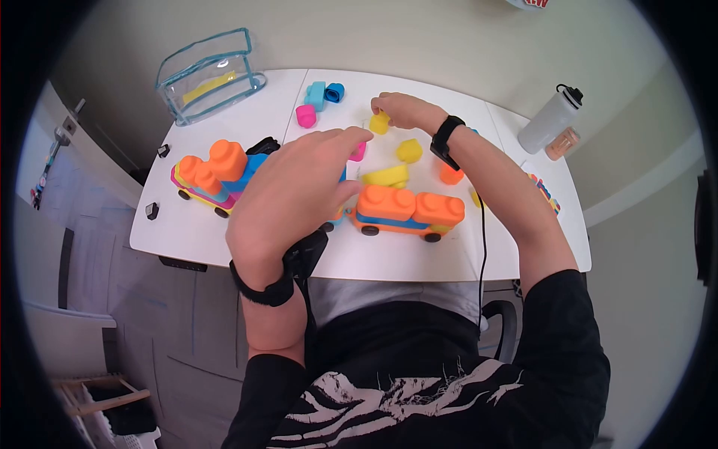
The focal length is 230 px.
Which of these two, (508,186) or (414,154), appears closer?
(508,186)

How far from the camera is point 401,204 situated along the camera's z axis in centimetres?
34.5

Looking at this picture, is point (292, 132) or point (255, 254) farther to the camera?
point (292, 132)

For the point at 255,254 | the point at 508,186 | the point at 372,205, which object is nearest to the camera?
the point at 255,254

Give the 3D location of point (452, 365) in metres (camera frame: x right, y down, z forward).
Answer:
(0.144, 0.223, 0.303)

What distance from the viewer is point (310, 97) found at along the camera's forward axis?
0.48m

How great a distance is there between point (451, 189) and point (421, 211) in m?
0.18

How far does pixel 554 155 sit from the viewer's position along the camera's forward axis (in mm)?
596

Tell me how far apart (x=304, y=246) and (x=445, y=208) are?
0.23 m

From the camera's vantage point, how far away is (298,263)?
0.22 m

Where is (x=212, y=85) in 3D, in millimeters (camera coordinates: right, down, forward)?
(-391, -367, 409)

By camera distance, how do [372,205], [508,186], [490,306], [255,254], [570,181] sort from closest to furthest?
[255,254] < [508,186] < [372,205] < [490,306] < [570,181]

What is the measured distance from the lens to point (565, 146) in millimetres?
539

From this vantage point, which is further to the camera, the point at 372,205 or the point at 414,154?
the point at 414,154

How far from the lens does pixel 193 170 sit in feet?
0.89

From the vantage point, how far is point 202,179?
0.913 ft

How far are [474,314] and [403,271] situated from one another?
229 mm

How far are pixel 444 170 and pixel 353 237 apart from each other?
0.862ft

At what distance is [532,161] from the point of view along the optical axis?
59.4 centimetres

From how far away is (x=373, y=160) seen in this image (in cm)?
48.4

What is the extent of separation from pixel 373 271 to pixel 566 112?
0.70 meters

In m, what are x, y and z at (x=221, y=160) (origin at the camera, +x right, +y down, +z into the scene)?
(-0.169, -0.081, 0.225)

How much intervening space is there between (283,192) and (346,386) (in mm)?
258
